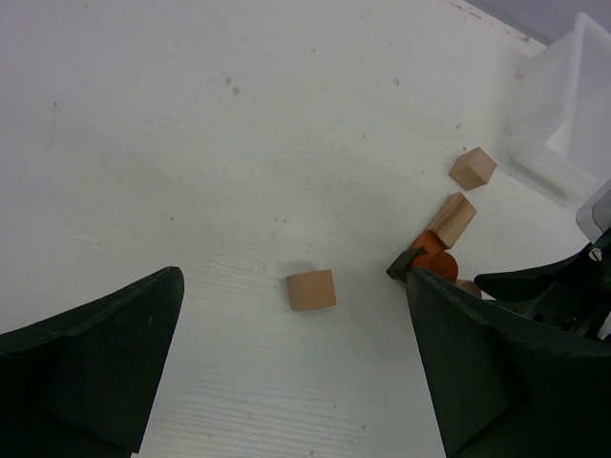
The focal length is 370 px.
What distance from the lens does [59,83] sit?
290 millimetres

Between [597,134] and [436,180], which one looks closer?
[436,180]

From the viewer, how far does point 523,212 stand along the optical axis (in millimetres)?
442

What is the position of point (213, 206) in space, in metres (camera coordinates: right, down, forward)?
(-0.083, -0.021, 0.313)

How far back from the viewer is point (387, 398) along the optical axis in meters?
0.337

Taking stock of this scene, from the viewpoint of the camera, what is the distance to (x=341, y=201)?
35.7cm

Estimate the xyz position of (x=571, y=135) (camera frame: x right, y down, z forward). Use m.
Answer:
(0.352, -0.132, 0.499)

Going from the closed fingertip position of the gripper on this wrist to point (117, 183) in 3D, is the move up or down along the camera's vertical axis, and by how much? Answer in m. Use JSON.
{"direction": "up", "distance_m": 0.062}

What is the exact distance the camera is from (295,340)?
31.7 cm

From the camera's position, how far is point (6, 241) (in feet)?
0.849

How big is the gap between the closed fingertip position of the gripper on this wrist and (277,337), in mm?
177

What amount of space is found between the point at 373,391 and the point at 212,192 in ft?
0.744

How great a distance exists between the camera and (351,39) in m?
0.400

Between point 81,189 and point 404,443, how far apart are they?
1.141 feet

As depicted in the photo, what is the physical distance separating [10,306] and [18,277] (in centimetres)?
2.0

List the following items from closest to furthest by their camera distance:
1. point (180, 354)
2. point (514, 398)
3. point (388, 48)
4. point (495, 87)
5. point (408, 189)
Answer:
point (514, 398)
point (180, 354)
point (408, 189)
point (388, 48)
point (495, 87)

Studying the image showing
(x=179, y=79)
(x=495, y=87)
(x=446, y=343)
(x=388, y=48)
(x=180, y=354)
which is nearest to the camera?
(x=446, y=343)

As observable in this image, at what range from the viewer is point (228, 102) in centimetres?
33.6

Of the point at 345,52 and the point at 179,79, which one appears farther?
the point at 345,52

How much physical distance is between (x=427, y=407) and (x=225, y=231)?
0.823ft

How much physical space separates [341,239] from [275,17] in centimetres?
23.3

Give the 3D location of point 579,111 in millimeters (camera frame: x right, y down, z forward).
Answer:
(368, -166, 506)

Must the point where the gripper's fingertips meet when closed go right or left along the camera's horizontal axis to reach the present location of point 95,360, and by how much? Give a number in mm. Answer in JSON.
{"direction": "left", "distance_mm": 47}

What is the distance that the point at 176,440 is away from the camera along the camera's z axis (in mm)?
273

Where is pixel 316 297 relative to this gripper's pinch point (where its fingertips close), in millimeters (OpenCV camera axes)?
(12, 28, 153)

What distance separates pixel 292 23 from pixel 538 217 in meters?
0.362

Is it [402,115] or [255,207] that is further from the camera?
[402,115]
